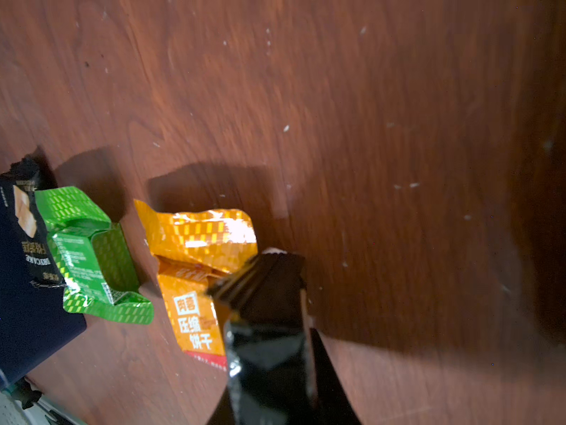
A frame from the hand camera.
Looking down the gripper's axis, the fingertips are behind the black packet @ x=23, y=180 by 6.9 cm.
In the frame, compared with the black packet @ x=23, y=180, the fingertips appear lower.
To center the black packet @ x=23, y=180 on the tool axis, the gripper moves 15.7 cm left and 4.0 cm up.
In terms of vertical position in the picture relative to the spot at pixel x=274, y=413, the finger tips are further up.
